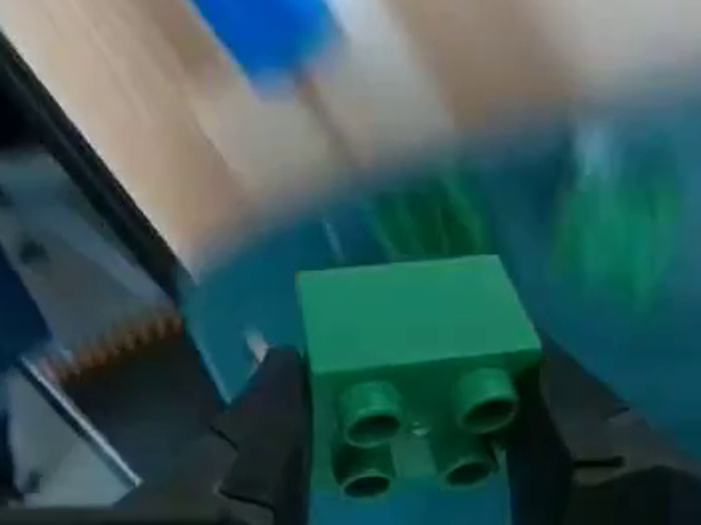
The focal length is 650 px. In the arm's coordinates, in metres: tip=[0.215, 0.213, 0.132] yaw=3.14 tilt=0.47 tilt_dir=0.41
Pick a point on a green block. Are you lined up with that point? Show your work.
Green block: pixel (417, 378)
Spot straight below the gripper: (366, 377)
Gap right in the image ≈ 0.012 m
Gap up in the image ≈ 0.014 m
Image right, in the arm's axes = (cos(yaw), sin(yaw)) = (cos(3.14), sin(3.14)) = (-1.000, 0.002)
Image up, in the arm's axes = (-sin(yaw), cos(yaw)) = (-0.002, -1.000)
Move = gap right * image right + gap up * image up = 0.012 * (-1.000, 0.002) + 0.014 * (-0.002, -1.000) = (-0.012, -0.014) m
Goal = tip + move = (0.215, 0.213) + (-0.012, -0.014) = (0.203, 0.199) m
Length of the move = sqrt((-0.012)^2 + (-0.014)^2) = 0.018 m
Lined up (within 0.02 m)? 0.018 < 0.02, so yes
